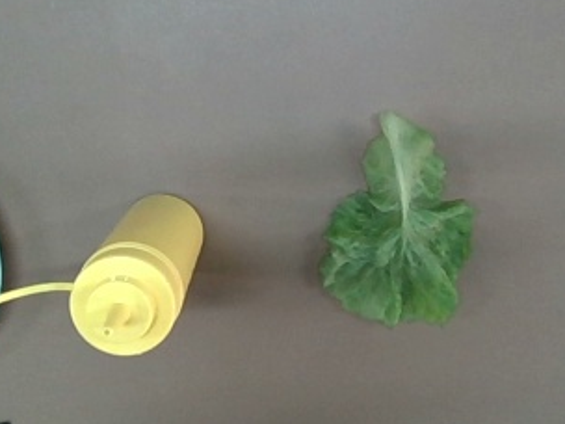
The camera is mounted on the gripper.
If the arm on the image's left takes whichever of the two is further left, which does it take, the yellow squeeze bottle at [125, 291] or the green lettuce leaf at [398, 242]?
=> The yellow squeeze bottle.
Suppose the photo fades out column by column, beginning on the right. Is the yellow squeeze bottle at [125, 291] gone before the middle of the picture?
=> No.
